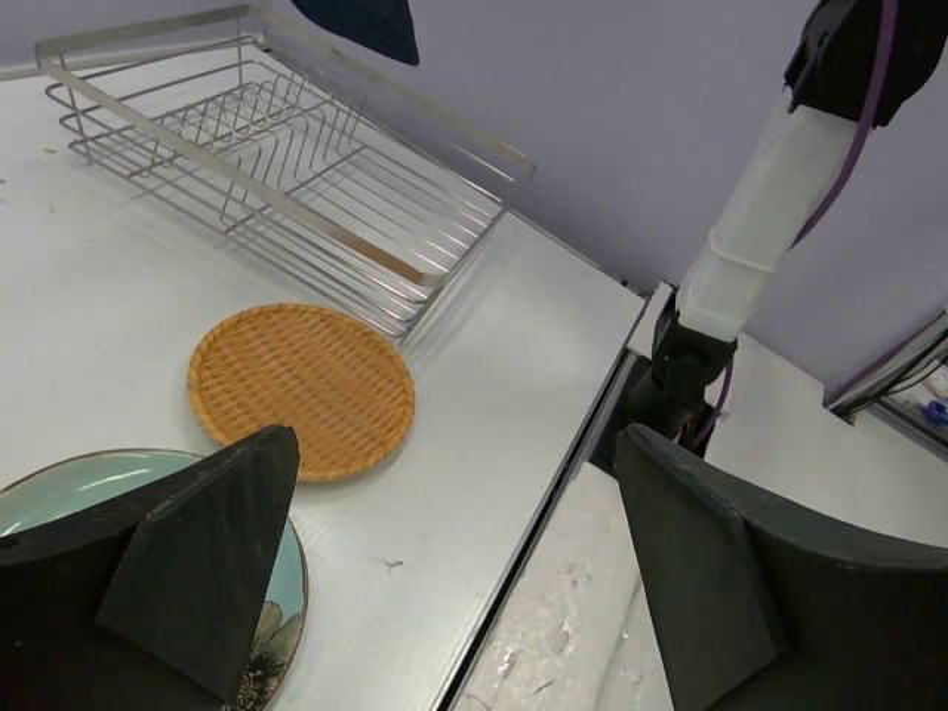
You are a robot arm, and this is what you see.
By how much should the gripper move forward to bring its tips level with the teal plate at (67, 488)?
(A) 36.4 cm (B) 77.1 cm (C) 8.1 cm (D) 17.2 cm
C
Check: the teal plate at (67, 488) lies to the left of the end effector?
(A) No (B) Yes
B
